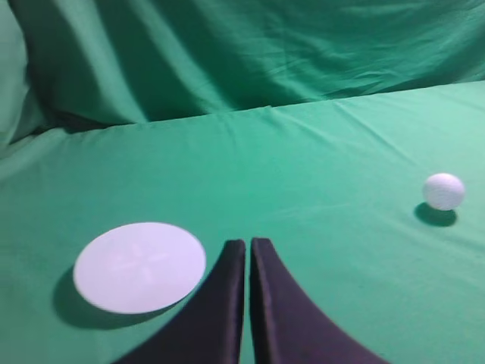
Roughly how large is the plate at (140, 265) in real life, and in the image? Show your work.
True size: about 11.9 cm
Edges: (73, 268), (204, 268)
Size in pixels = 204 - 73 = 131 px
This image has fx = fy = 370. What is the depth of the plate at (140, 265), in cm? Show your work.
Depth = focal length * true size / size in pixels = 370 * 11.9 / 131 = 33.6 cm
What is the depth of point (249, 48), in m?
0.719
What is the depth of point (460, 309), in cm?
30.0
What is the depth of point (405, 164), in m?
0.509
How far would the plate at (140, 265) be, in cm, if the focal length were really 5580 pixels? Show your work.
Depth = focal length * true size / size in pixels = 5580 * 11.9 / 131 = 506.9 cm
